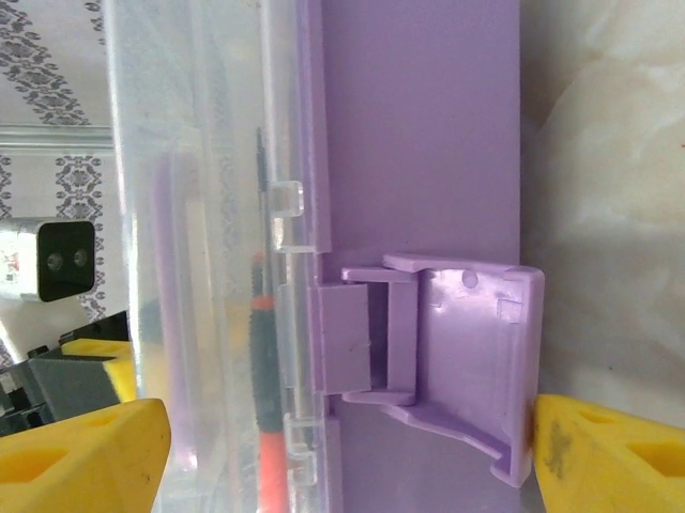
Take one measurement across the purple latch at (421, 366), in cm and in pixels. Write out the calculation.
Real span: about 4.8 cm
Edges: (323, 359), (536, 376)
Span in pixels = sqrt((536 - 323)^2 + (376 - 359)^2) = 214 px
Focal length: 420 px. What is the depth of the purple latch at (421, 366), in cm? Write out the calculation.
Distance = focal length * real span / span in pixels = 420 * 4.8 / 214 = 9.4 cm
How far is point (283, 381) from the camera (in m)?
0.110
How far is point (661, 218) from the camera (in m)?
0.115
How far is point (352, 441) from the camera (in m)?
0.115
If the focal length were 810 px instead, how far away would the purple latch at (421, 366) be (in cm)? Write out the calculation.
Distance = focal length * real span / span in pixels = 810 * 4.8 / 214 = 18.2 cm
